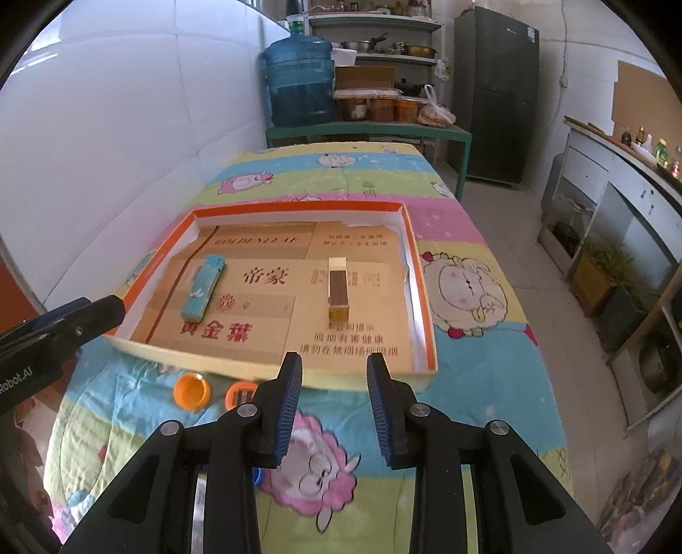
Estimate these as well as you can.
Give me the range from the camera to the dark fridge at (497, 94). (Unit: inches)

From where the picture was taken, the dark fridge at (497, 94) is about 47.6 inches away.

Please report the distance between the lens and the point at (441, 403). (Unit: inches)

The range from the camera to the point at (441, 403) is 6.7 inches.

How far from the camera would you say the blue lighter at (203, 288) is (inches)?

The blue lighter at (203, 288) appears at a camera distance of 9.5 inches.

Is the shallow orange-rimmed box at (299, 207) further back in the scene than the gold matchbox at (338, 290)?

yes

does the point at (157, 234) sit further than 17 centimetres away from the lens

yes

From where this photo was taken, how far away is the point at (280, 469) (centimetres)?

The point at (280, 469) has a depth from the camera of 14.3 centimetres.

